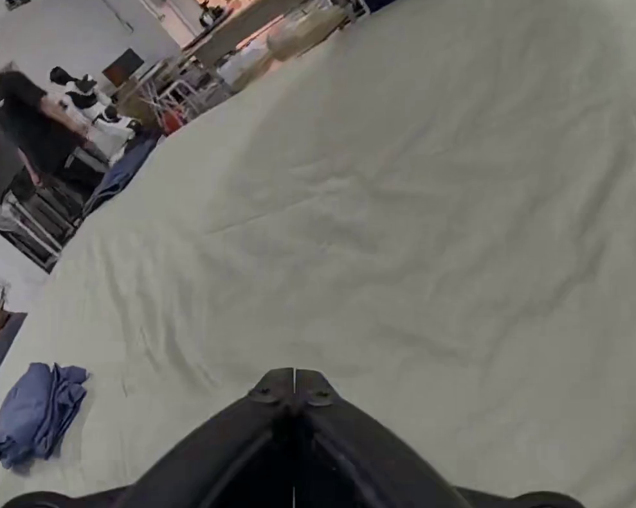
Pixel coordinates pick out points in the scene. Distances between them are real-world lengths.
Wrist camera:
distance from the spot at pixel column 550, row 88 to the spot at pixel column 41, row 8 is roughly 6.627 m
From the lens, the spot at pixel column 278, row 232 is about 0.422 m away.
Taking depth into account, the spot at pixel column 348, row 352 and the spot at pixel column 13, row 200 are 4.779 m apart.
